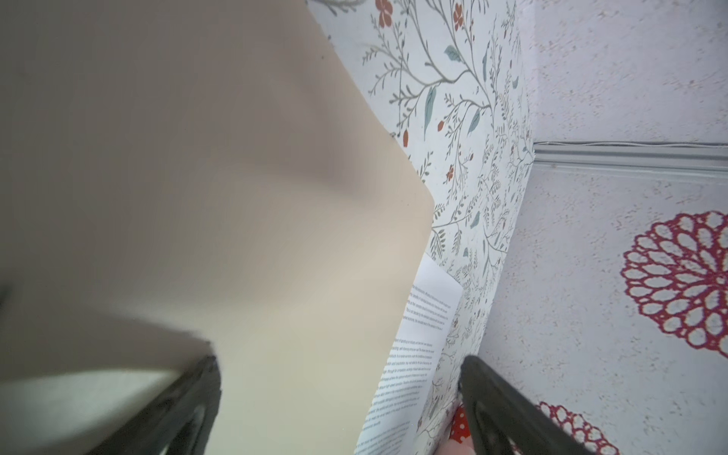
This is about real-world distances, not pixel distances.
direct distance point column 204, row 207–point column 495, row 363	65 centimeters.
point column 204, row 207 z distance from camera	8 centimeters.
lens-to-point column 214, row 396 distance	9 centimeters.
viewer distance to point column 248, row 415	11 centimeters.
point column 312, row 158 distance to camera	11 centimeters.
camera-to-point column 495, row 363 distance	54 centimeters.
